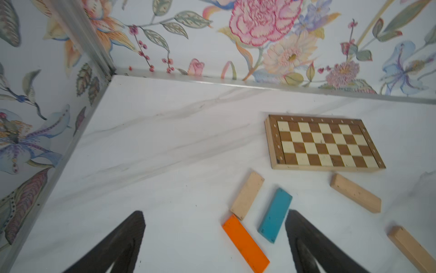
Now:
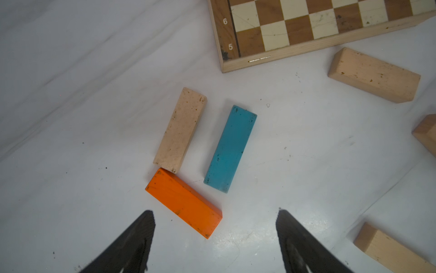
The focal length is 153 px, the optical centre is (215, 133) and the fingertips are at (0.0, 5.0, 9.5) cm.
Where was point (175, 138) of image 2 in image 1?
[245, 197]
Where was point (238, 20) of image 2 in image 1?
[285, 148]
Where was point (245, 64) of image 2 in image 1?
[285, 168]
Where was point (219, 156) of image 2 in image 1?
[270, 216]
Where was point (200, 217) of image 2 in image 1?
[254, 257]
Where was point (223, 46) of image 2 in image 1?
[277, 156]
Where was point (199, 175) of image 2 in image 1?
[254, 227]
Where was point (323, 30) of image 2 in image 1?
[325, 162]
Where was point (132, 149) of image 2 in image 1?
[215, 198]
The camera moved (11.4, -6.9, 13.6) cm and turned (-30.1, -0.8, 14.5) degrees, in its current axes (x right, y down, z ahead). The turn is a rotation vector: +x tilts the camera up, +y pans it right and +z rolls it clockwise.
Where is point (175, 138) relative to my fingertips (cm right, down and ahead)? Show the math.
In image 1: (245, 197)
Lens distortion: small
With the camera's turn undone = (245, 197) rotated by (30.1, 0.8, -14.5) degrees = (250, 105)
Parallax in x = 250 − 175 = 75 px
Pixels from centre = 250 − 215 = 35 px
Depth = (focal length × move right − pixels from centre × move ahead) / parallax = (153 × 11.4 − 35 × 13.6) / 75 = (1744.2 − 476) / 75 = 1268.2 / 75 = 16.9 cm
Right of the camera = (x − centre x) × depth / focal length = (175 − 215) × 16.9 / 153 = -4.4 cm
Down from the camera = (y − centre y) × depth / focal length = (138 − 133) × 16.9 / 153 = 0.6 cm
From the fingertips = (right, down, depth) − fingertips = (-4.4, 0.6, 16.9) − (0.0, 5.0, 9.5) = (-4.4, -4.4, 7.4) cm
If I closed now, would that point be between the fingertips? no
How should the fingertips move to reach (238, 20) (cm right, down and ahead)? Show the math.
In image 1: (285, 148)
Lens distortion: small
With the camera's turn undone = (285, 148) rotated by (30.1, 0.8, -14.5) degrees = (287, 42)
Parallax in x = 287 − 238 = 49 px
Pixels from centre = 287 − 215 = 72 px
Depth = (focal length × move right − pixels from centre × move ahead) / parallax = (153 × 11.4 − 72 × 13.6) / 49 = (1744.2 − 979.2) / 49 = 765 / 49 = 15.6 cm
Right of the camera ≈ 2.3 cm
Down from the camera ≈ -10.8 cm
From the fingertips = (right, down, depth) − fingertips = (2.3, -10.8, 15.6) − (0.0, 5.0, 9.5) = (2.3, -15.8, 6.1) cm
If I closed now, would that point be between the fingertips? no
